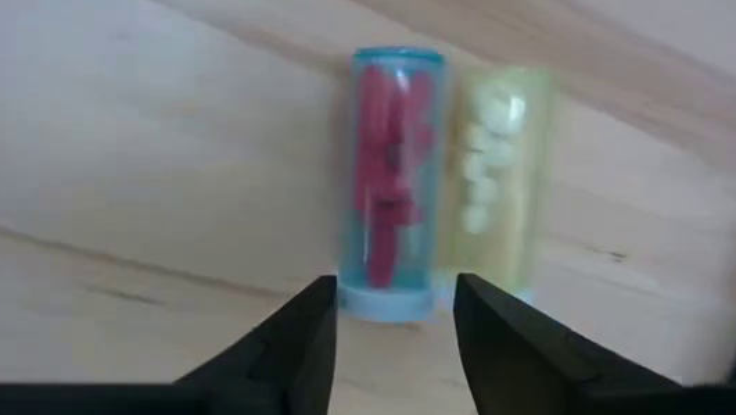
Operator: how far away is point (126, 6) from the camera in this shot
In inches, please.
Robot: The camera is 4.0 inches from point (126, 6).
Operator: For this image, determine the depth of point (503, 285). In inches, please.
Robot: Roughly 5.7 inches.
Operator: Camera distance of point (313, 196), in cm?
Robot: I'd estimate 12.3 centimeters.
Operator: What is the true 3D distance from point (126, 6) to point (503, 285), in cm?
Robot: 12.9 centimeters or so.
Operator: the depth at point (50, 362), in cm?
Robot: Around 11.3 centimeters.
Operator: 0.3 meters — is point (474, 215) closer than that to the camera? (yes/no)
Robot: Yes
